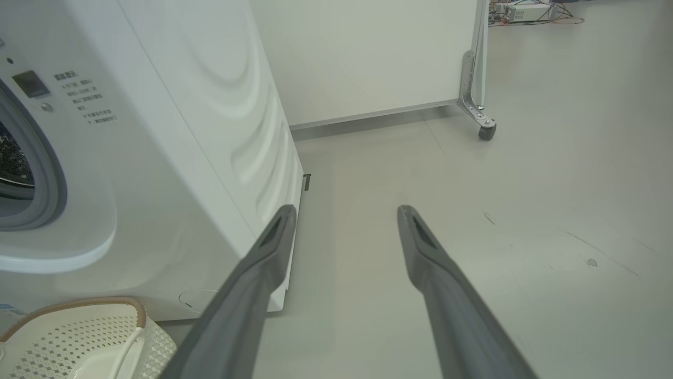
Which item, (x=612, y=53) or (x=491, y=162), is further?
(x=612, y=53)

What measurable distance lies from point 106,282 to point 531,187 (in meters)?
0.935

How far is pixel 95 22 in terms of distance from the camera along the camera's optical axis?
0.617 ft

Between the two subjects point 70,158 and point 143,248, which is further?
point 143,248

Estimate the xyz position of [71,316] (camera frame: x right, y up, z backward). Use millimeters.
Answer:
(-491, -201, -465)

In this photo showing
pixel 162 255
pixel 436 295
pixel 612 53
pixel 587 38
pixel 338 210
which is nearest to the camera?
pixel 436 295

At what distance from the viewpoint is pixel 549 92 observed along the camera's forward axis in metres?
1.025

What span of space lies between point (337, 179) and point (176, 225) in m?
0.586

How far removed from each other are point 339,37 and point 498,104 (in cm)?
69.6

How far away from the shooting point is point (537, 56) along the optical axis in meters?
1.348

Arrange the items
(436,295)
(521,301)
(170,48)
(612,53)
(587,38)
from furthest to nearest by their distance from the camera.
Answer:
(587,38), (612,53), (521,301), (170,48), (436,295)

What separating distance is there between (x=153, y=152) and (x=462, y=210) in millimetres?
645

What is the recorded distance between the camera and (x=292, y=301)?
1.816ft

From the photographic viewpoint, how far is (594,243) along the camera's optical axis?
50.8 centimetres

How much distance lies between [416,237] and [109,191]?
0.336 metres

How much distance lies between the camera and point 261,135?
1.706ft

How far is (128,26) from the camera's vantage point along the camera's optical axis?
21.8 centimetres

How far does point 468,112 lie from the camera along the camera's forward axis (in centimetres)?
91.2

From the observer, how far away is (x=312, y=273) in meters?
0.597

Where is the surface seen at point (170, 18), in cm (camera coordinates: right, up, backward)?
(-17.7, 20.7, -27.3)

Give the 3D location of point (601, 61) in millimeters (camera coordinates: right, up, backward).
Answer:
(1295, 710, -1165)

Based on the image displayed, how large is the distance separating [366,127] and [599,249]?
83.5cm

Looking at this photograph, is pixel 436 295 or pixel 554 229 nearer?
pixel 436 295
